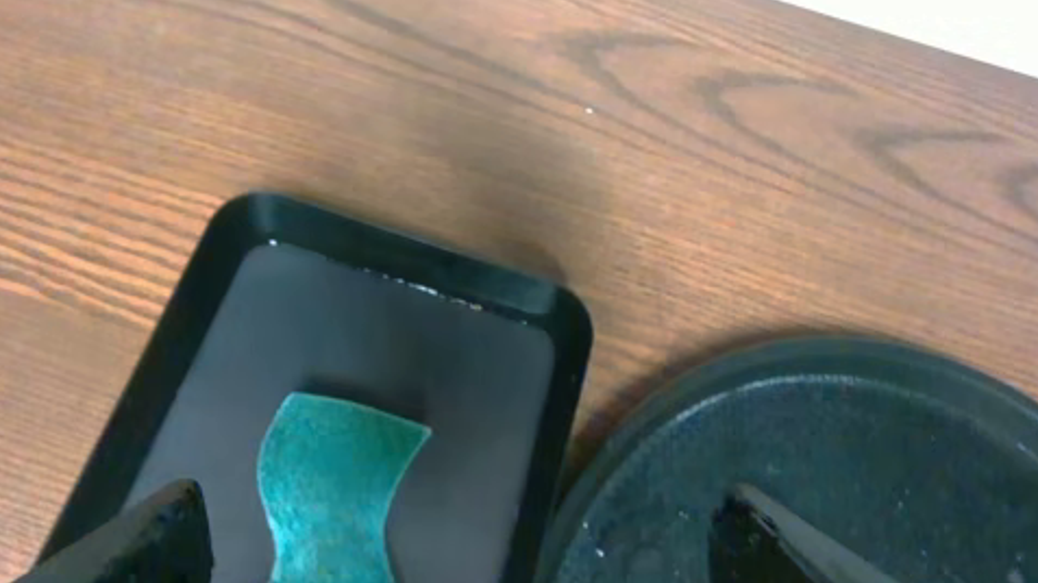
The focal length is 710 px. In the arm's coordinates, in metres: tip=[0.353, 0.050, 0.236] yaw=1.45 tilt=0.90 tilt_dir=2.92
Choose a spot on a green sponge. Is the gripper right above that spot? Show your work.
Green sponge: at (325, 529)
Where the gripper would land: (389, 575)
Gap right in the image ~ -0.027 m
Gap up in the image ~ 0.018 m
Image right, in the arm's axes = (cos(yaw), sin(yaw)) = (cos(1.45), sin(1.45)) = (0.121, 0.993)
Image up, in the arm's axes = (-sin(yaw), cos(yaw)) = (-0.993, 0.121)
Move = gap right * image right + gap up * image up = -0.027 * (0.121, 0.993) + 0.018 * (-0.993, 0.121) = (-0.021, -0.025) m
Target = tip + move = (0.353, 0.050) + (-0.021, -0.025) = (0.332, 0.025) m
Length of the move = sqrt((-0.021)**2 + (-0.025)**2) = 0.033 m
Lined up (within 0.02 m)? 0.033 >= 0.02, so no
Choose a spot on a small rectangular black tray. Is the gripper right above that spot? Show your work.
Small rectangular black tray: at (412, 314)
Where the gripper would land: (389, 575)
Gap right in the image ~ 0.006 m
Gap up in the image ~ 0.126 m
Image right, in the arm's axes = (cos(yaw), sin(yaw)) = (cos(1.45), sin(1.45)) = (0.121, 0.993)
Image up, in the arm's axes = (-sin(yaw), cos(yaw)) = (-0.993, 0.121)
Move = gap right * image right + gap up * image up = 0.006 * (0.121, 0.993) + 0.126 * (-0.993, 0.121) = (-0.124, 0.021) m
Target = tip + move = (0.353, 0.050) + (-0.124, 0.021) = (0.229, 0.071) m
Length of the move = sqrt((-0.124)**2 + 0.021**2) = 0.126 m
Lined up (within 0.02 m)? 0.126 >= 0.02, so no
